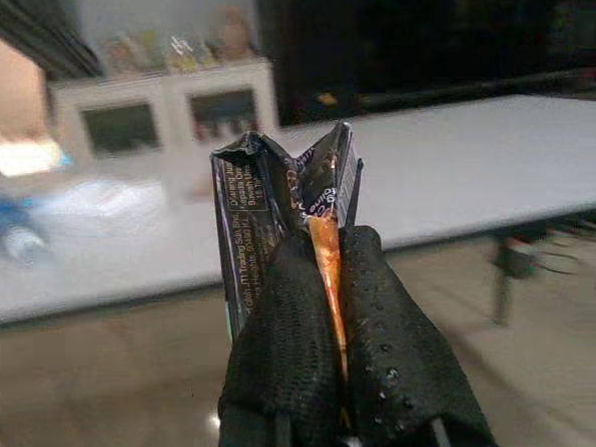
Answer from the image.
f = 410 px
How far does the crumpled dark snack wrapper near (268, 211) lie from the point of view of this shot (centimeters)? It's 11.8 centimeters away.
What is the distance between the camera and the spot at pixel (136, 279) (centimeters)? About 35.8 centimeters.
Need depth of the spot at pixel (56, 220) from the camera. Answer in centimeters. It's roughly 43.3 centimeters from the lens.
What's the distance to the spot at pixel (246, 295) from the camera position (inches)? The camera is 4.3 inches from the spot at pixel (246, 295).
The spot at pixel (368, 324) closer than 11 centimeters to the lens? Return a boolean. True
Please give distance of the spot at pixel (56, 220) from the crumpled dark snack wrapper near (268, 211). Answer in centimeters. Around 40.4 centimeters.
